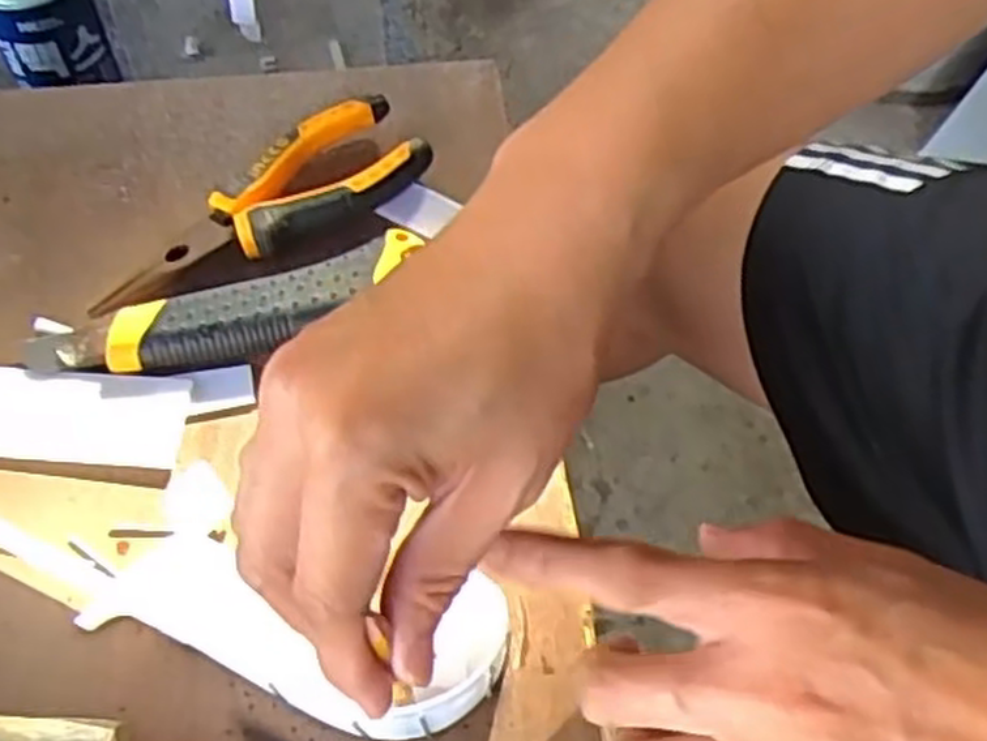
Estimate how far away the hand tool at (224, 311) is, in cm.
41.4
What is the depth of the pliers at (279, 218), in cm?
44.2
